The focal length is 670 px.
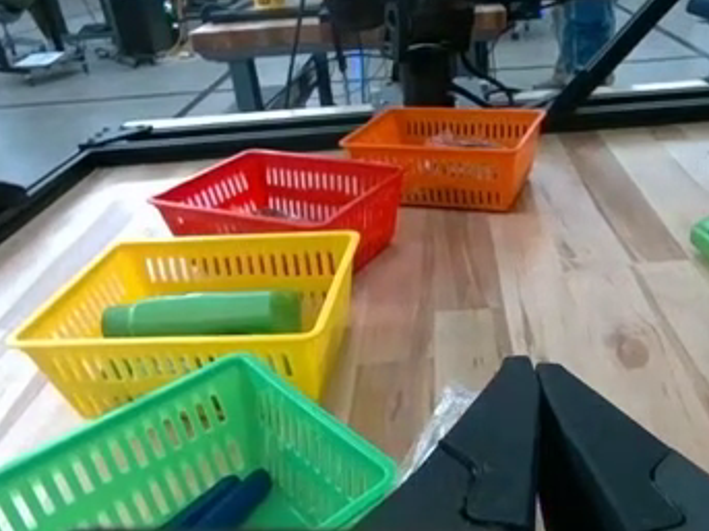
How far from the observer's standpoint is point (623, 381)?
0.377 metres

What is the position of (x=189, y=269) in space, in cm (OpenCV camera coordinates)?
(-12.0, 0.4, 52.9)

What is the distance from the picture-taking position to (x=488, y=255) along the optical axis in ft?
1.826

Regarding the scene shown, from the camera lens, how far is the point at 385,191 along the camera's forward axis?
0.578 m

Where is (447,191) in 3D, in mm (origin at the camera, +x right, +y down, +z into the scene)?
(92, -72, 648)

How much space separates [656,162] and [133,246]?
20.71 inches

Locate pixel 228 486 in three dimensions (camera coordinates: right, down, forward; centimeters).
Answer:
(-6.1, 11.0, 34.3)

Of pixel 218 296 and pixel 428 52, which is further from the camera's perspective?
pixel 428 52

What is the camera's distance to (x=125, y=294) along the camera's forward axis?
20.34 inches

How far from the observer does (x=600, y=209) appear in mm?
604

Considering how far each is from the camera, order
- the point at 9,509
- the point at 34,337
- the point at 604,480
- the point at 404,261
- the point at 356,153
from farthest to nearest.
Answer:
the point at 356,153 > the point at 404,261 > the point at 34,337 > the point at 9,509 > the point at 604,480

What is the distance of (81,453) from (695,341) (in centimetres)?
34.9

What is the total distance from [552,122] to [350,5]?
0.364 metres

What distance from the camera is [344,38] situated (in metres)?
0.576

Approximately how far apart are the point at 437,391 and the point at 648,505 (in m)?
0.354

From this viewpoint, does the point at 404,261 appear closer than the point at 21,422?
No

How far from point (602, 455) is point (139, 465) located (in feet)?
0.980

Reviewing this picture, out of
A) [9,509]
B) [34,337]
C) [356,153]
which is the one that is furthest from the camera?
[356,153]

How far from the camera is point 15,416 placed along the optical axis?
0.463 meters

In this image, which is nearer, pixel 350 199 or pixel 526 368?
pixel 526 368

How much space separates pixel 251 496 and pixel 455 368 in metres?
0.150

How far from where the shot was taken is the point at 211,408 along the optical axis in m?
0.341

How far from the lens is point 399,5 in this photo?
0.546m
